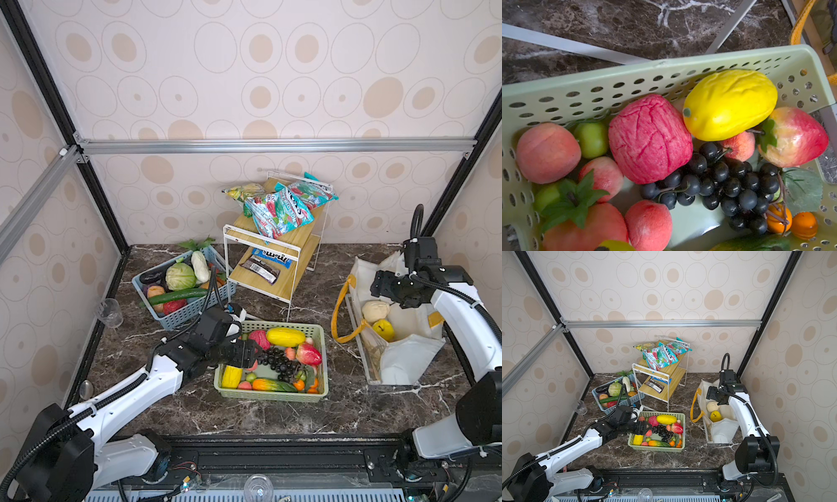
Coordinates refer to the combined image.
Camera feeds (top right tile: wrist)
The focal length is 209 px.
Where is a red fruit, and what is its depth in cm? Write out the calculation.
Location: (650, 138)
Edge pixels: (631, 103), (667, 175)
Size in the image = sqrt((667 - 631)^2 + (175 - 103)^2) = 80 px
True size: about 5.9 cm
Distance from the camera = focal length * true size / size in the image = 209 * 5.9 / 80 = 15.4 cm
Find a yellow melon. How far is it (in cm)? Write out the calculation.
Location: (729, 102)
Edge pixels: (716, 73), (742, 132)
Size in the image = sqrt((742 - 716)^2 + (132 - 73)^2) = 64 px
True size: about 4.9 cm
Distance from the camera = focal length * true size / size in the image = 209 * 4.9 / 64 = 16.0 cm
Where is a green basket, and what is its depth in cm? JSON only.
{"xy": [618, 73], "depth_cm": 13.3}
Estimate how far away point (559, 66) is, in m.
0.198
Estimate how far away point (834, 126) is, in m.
0.216
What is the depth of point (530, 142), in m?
0.138
